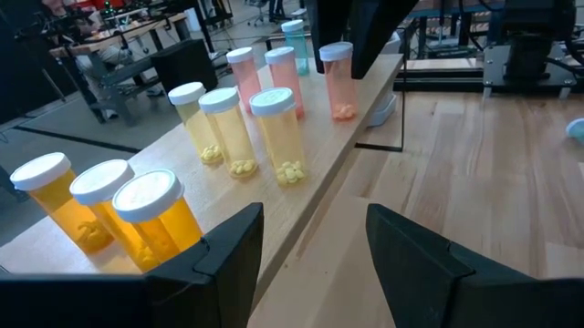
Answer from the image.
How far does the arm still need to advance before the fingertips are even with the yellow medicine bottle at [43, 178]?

0.05 meters

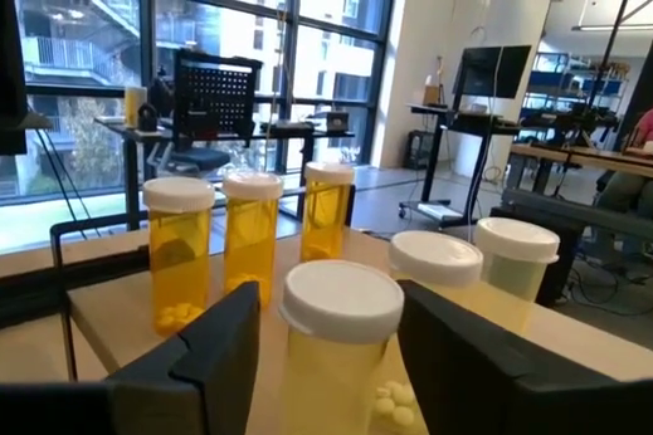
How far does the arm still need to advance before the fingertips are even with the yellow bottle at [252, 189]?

0.07 meters

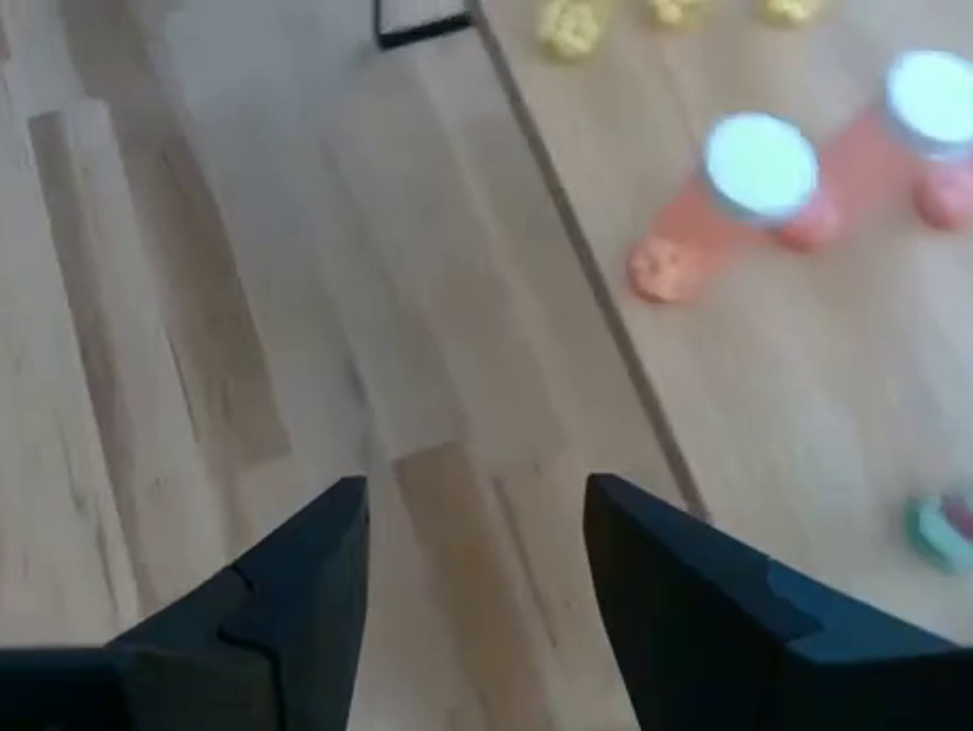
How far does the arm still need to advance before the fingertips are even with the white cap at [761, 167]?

0.07 meters

